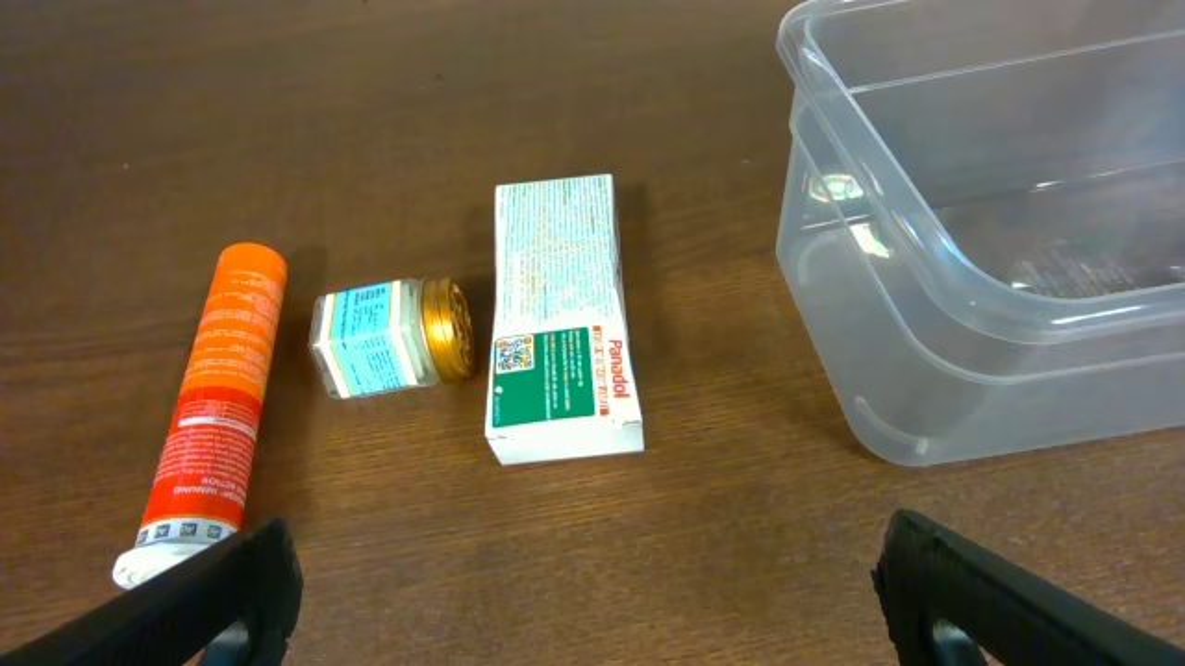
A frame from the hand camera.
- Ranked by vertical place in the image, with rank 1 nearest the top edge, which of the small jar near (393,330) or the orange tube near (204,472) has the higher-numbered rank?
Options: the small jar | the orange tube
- the orange tube
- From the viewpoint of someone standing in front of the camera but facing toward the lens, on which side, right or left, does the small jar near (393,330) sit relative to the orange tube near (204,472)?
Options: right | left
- left
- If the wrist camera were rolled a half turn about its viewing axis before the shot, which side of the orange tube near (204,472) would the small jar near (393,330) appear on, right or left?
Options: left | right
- left
